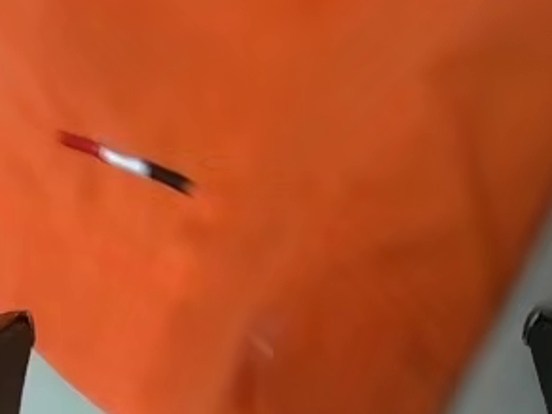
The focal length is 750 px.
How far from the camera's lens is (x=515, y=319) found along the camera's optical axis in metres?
0.102

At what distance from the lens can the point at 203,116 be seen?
0.136 meters

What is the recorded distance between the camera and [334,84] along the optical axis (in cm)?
12.1

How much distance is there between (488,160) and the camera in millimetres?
104

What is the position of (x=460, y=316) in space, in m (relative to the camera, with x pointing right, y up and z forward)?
(0.025, -0.015, 0.105)

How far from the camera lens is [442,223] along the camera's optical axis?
0.106m

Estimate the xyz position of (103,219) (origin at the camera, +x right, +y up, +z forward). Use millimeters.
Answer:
(-35, -3, 150)

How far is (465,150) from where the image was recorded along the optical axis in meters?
0.105

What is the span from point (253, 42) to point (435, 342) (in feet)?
0.190

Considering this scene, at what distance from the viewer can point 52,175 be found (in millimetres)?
159

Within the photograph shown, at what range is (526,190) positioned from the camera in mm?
102

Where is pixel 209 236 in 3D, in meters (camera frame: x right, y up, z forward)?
(-0.012, -0.005, 0.133)

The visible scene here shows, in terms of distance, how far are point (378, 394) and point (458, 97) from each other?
4.3 centimetres

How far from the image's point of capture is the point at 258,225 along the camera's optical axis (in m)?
0.125

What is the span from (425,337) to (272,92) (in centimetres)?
4.8

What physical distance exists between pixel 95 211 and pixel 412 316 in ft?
0.237
